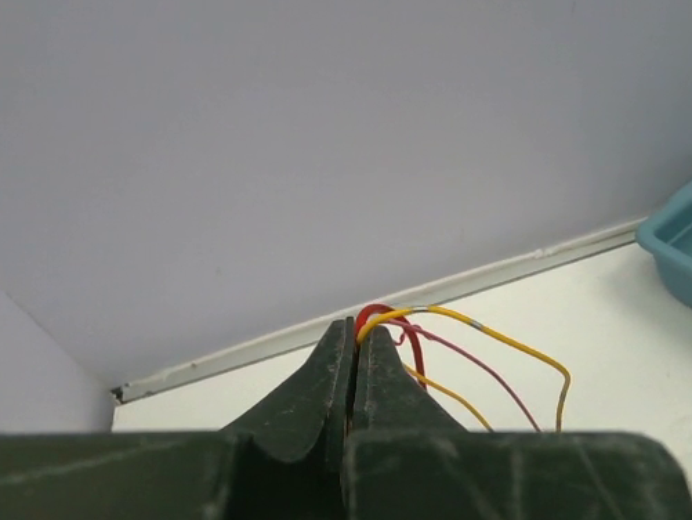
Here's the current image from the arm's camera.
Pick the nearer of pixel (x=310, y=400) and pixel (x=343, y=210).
pixel (x=310, y=400)
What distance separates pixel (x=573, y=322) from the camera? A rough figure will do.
around 648 mm
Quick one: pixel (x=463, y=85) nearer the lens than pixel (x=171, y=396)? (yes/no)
yes
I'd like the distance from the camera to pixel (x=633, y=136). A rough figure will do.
around 647 mm
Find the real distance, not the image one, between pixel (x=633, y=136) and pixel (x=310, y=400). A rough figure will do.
around 686 mm
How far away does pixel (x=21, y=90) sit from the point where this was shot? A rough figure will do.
around 468 mm
